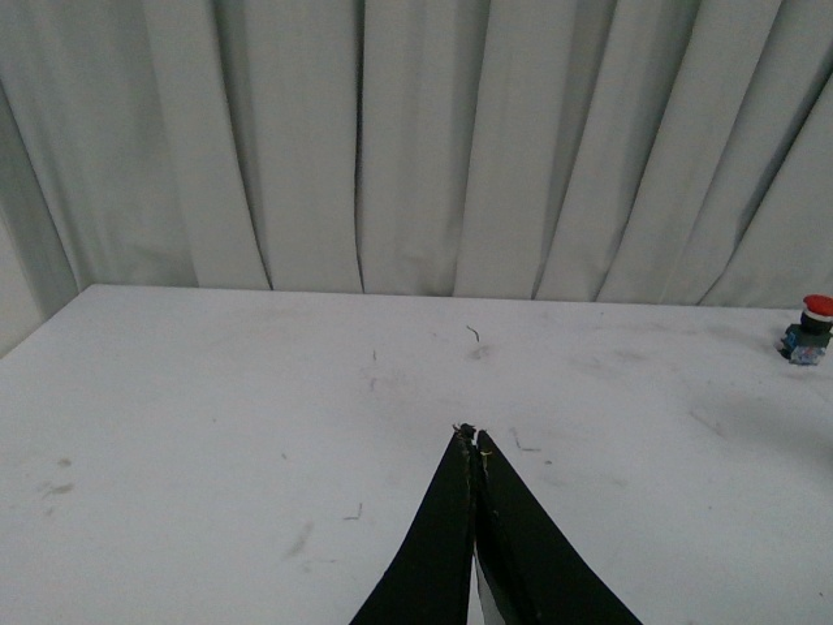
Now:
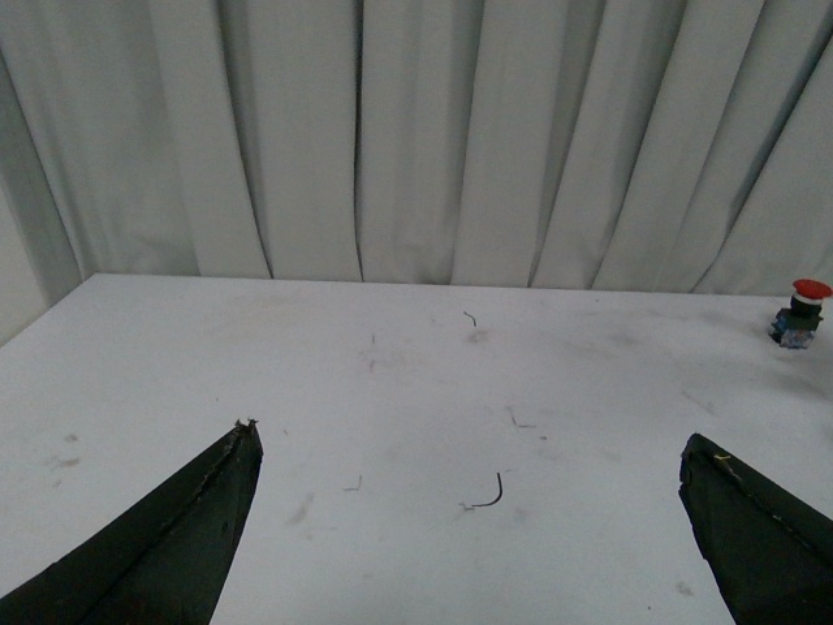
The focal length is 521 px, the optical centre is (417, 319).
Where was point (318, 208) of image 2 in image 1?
[318, 220]
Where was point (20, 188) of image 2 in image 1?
[13, 200]
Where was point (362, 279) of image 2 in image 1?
[363, 291]
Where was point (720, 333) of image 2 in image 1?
[728, 349]
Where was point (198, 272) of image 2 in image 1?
[196, 283]
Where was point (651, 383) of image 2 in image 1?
[658, 402]
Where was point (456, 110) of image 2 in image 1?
[459, 121]
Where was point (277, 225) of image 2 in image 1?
[277, 237]
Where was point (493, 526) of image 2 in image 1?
hidden
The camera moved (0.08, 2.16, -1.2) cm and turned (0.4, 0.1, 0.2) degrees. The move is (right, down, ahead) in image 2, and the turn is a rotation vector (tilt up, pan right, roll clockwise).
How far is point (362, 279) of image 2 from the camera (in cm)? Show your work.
In image 1: (363, 291)
Lens distortion: small
With the camera's turn undone = (363, 291) rotated by (-0.4, -0.1, -0.2) degrees = (362, 295)
Parallax in y = 295 - 279 = 16 px
Pixels from centre = 295 - 319 = -24 px
Depth = (focal length * move down - pixels from centre * move ahead) / parallax = (521 * 2.16 - (-24) * (-1.2)) / 16 = (1125.36 - 28.8) / 16 = 1096.56 / 16 = 68.5 cm
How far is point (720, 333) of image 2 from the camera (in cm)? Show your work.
In image 1: (728, 349)
Lens distortion: small
With the camera's turn undone = (728, 349) rotated by (-0.4, -0.1, -0.2) degrees = (727, 352)
Parallax in y = 352 - 333 = 19 px
Pixels from centre = 352 - 319 = 33 px
Depth = (focal length * move down - pixels from centre * move ahead) / parallax = (521 * 2.16 - 33 * (-1.2)) / 19 = (1125.36 - (-39.6)) / 19 = 1164.96 / 19 = 61.3 cm
